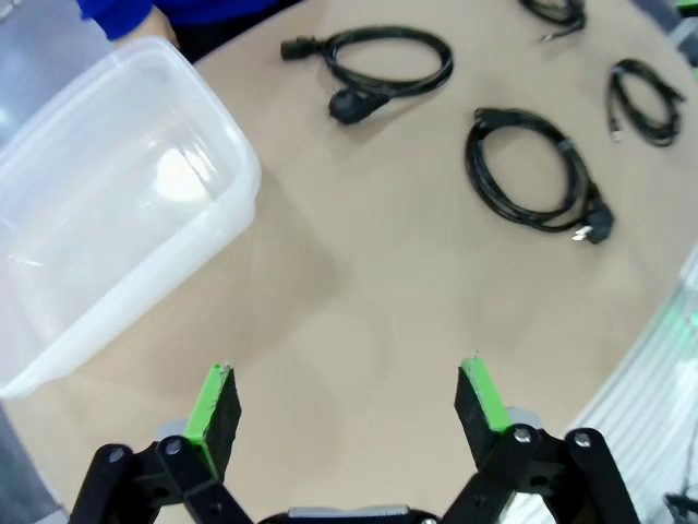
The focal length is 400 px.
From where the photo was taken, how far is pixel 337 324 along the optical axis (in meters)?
0.370

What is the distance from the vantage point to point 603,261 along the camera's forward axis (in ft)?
1.289

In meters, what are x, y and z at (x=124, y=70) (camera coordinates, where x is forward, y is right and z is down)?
(0.301, -0.212, -0.189)

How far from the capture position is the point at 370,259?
15.02 inches

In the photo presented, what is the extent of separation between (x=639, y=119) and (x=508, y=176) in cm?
25.7

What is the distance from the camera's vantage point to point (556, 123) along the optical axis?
42.0 centimetres

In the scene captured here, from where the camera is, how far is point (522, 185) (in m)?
0.403

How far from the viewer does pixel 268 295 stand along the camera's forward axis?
37.2cm

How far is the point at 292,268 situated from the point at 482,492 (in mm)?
317

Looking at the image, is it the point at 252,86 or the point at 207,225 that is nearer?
the point at 207,225

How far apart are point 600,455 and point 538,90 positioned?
47.6 cm

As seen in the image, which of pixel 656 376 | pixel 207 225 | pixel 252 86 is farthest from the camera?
pixel 656 376

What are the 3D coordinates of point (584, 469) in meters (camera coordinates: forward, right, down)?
(0.079, 0.060, 0.051)

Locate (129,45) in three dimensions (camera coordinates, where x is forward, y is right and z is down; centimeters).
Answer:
(28.8, -20.5, -20.9)

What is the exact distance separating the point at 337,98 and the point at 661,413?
721 millimetres

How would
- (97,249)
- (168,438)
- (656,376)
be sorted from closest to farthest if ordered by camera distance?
(168,438) < (97,249) < (656,376)

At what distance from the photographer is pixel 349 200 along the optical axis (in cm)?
39.1

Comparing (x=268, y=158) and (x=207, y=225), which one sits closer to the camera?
(x=207, y=225)

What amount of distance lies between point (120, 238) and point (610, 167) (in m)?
0.580

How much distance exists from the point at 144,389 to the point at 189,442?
311mm

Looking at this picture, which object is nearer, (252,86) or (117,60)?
(117,60)

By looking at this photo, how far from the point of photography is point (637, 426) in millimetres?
503

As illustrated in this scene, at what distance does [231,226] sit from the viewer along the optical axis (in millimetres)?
333
